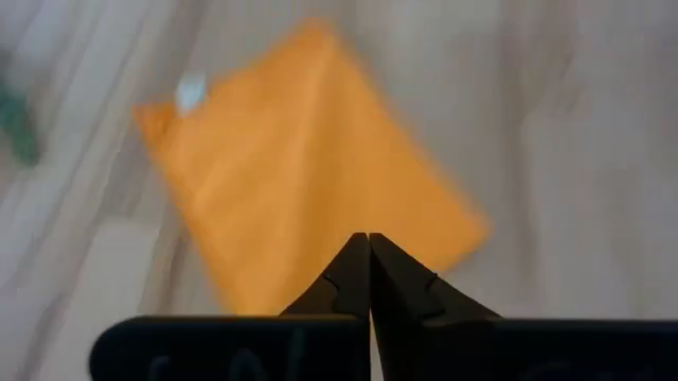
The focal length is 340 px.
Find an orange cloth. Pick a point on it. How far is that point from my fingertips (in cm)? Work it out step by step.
Where the fingertips would meet: pixel (373, 253), depth ≈ 11.0 cm
Orange cloth: pixel (295, 167), depth ≈ 22.4 cm
Forward = object depth − fingertip depth = 22.4 − 11.0 = 11.4 cm
Right of the fingertips ≈ -4.1 cm
Down from the fingertips ≈ -3.6 cm
Straight-line distance = √(forward² + right² + down²) = √(11.4² + (-4.1)² + (-3.6)²) = 12.6 cm
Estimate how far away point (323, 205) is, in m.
0.213
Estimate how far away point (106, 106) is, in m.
0.245
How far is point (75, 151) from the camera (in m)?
0.233
